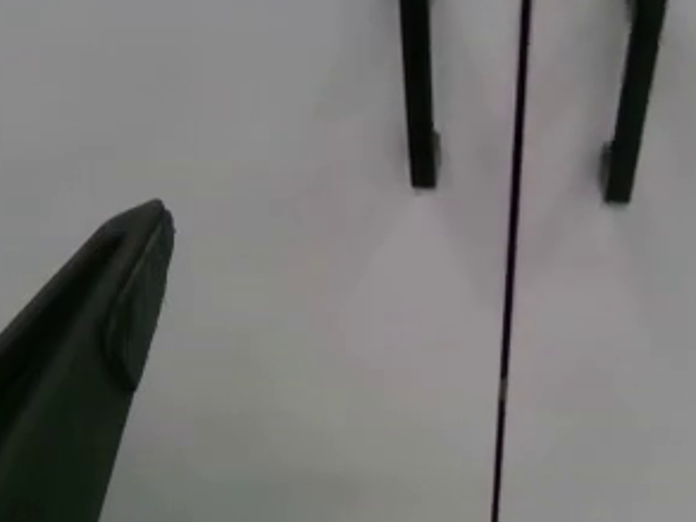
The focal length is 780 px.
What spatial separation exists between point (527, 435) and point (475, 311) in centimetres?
10.9

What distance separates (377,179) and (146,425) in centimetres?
26.2

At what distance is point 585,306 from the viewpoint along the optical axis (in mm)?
380

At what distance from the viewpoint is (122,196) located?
1.247 feet

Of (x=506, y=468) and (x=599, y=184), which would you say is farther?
(x=506, y=468)

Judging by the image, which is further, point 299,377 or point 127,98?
point 299,377

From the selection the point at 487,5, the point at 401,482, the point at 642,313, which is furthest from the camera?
the point at 401,482

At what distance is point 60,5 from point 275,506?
375mm

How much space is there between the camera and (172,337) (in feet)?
1.47

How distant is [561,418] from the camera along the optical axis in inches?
17.37

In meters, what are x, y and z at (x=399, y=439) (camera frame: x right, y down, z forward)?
(0.033, 0.111, 0.479)

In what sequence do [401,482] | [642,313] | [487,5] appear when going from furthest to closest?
[401,482] → [642,313] → [487,5]

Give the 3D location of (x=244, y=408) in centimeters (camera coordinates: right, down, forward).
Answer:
(-6.2, 9.1, 48.4)

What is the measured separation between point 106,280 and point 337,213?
26.1 cm

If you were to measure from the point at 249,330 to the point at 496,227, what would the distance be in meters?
0.15

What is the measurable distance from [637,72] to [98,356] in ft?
0.77

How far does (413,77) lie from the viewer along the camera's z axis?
28.9cm

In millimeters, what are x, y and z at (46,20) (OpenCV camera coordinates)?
(-121, -97, 322)

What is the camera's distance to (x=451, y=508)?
0.52m

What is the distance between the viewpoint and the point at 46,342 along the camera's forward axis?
9.6cm

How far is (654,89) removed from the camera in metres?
0.30

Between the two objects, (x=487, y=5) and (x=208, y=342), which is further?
(x=208, y=342)

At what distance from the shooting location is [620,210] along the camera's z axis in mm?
338
